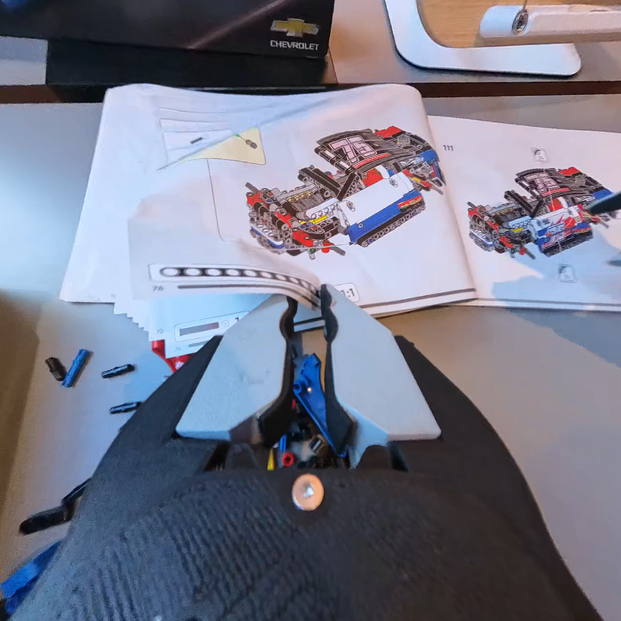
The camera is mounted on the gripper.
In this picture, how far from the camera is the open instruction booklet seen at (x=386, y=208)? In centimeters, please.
19.8 cm from the camera.

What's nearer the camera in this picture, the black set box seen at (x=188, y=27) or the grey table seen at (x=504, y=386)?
Looks like the grey table.

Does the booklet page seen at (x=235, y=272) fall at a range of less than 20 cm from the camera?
Yes

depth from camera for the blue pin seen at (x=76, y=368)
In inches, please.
Roughly 6.5 in.

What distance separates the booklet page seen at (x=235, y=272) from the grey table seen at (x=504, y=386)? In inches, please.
I'd say 8.4 in.

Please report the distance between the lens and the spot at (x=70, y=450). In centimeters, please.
I'd estimate 15.8 cm.

